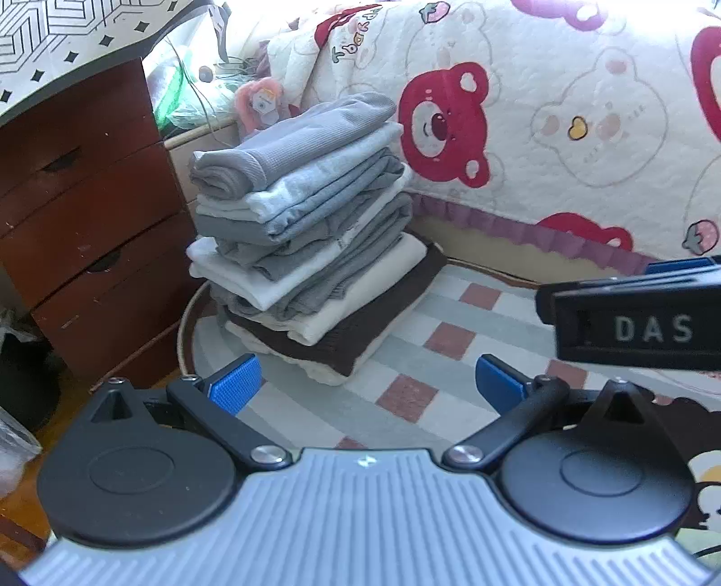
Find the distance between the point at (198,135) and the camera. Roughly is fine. About 0.70 m
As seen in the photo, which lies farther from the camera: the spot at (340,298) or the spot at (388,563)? The spot at (340,298)
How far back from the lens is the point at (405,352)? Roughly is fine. About 0.54 m
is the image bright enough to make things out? Yes, it's well lit and most things are easy to make out, though the top is a bit washed out.
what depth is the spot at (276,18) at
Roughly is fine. About 0.94 m
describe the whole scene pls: A stack of folded grey, white and dark cloths sits on a checked surface, with a bear-print quilt behind it. A dark reddish-brown wooden drawer unit stands on the left, with plastic bags nearby. The gripper, with blue pads on its fingers, fills the bottom of the view.
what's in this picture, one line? A gripper's view of a pile of folded fabric on a checked surface, between a wooden drawer unit and a cartoon bear quilt.
